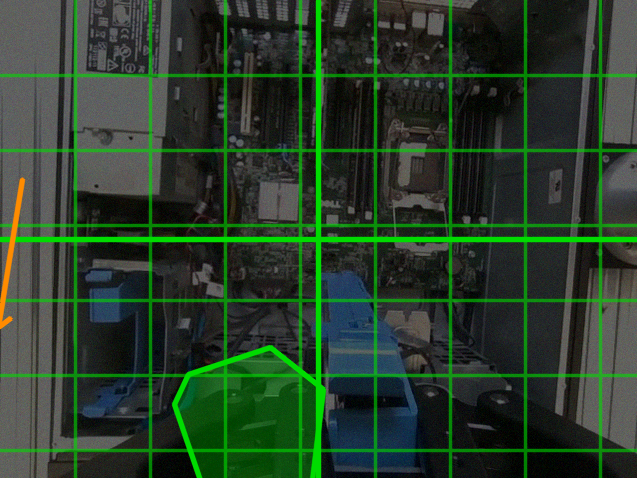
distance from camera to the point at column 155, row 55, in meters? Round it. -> ~0.29 m.
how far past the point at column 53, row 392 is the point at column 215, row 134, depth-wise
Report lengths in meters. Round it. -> ~0.08 m.
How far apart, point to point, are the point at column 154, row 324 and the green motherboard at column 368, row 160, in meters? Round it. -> ~0.29 m.
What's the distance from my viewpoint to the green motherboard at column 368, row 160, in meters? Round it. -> ~0.45 m.
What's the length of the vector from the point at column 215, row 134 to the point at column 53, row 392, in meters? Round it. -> ~0.25 m.
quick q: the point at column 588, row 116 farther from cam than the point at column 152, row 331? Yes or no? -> No.
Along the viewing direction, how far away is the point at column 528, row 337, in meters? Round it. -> ~0.38 m.
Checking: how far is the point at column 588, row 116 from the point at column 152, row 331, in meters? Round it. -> ~0.44 m.
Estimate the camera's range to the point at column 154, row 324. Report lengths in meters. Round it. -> ~0.40 m.
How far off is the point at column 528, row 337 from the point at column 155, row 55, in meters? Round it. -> ~0.41 m.
